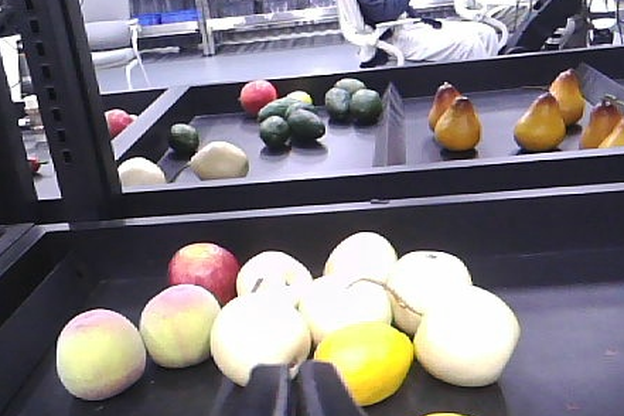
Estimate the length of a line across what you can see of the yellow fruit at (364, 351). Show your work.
Real span ≈ 6.5 cm
Edge pixels: (342, 328), (398, 387)
Apparent span = sqrt((398 - 342)^2 + (387 - 328)^2) = 81 px
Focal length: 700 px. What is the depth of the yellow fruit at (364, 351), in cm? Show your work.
Distance from the camera = focal length * real span / apparent span = 700 * 6.5 / 81 = 56.2 cm
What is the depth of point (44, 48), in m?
0.779
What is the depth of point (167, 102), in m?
1.430
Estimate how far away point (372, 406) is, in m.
0.564
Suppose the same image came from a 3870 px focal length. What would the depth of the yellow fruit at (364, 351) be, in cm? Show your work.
Distance from the camera = focal length * real span / apparent span = 3870 * 6.5 / 81 = 310.6 cm
